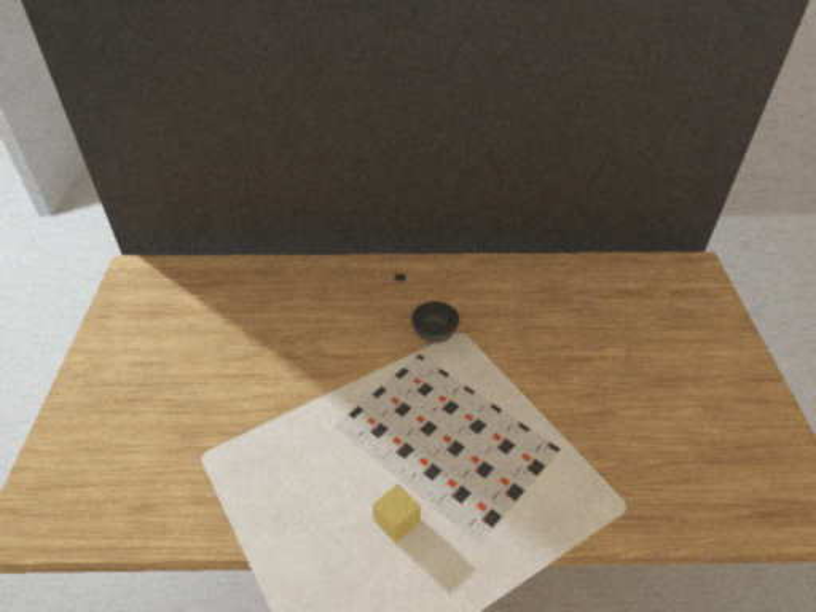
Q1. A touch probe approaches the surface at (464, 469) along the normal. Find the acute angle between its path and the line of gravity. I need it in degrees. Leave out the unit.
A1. 0

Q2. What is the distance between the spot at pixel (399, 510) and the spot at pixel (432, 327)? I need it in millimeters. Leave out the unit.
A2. 396

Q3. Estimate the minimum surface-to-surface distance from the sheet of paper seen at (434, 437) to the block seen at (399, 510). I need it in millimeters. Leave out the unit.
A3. 26

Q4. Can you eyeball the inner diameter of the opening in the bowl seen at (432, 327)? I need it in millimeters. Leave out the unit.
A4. 83

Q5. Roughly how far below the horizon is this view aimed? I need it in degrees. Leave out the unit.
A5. 44

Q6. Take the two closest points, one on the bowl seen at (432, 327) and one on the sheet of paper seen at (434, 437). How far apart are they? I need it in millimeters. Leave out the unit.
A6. 25

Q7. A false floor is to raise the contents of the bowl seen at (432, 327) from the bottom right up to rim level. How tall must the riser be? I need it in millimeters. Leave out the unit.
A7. 36

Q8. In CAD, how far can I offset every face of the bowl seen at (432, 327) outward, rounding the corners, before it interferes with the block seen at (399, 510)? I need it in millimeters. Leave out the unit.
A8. 298

